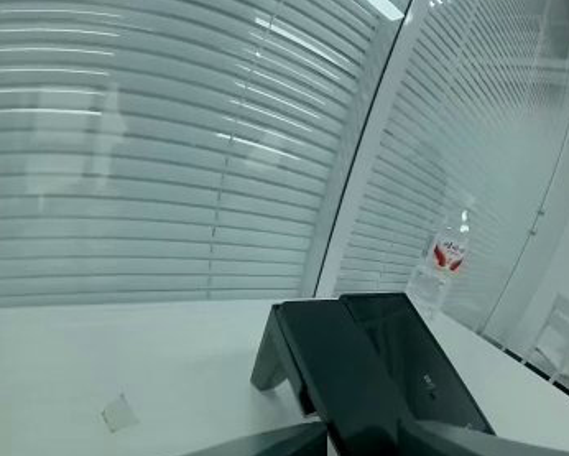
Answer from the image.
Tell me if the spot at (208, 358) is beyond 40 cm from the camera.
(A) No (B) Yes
(A) No

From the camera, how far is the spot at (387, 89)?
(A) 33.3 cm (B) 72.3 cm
(A) 33.3 cm

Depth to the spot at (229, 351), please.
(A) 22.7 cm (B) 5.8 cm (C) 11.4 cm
(A) 22.7 cm

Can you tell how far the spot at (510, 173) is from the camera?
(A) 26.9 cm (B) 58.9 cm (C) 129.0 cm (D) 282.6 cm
(B) 58.9 cm

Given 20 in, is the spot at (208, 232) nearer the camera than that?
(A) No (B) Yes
(B) Yes

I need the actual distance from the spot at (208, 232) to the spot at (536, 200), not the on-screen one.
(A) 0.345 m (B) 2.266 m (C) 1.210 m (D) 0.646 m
(C) 1.210 m

